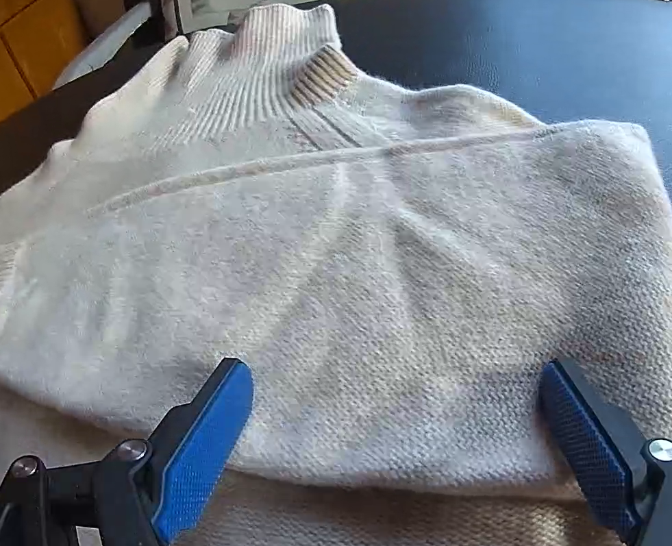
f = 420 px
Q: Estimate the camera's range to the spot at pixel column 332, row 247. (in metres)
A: 0.159 m
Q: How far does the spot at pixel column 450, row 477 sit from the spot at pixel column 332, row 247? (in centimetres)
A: 9.4 cm
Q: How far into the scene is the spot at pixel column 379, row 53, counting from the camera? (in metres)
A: 0.276 m
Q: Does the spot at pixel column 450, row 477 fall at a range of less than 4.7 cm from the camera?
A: no
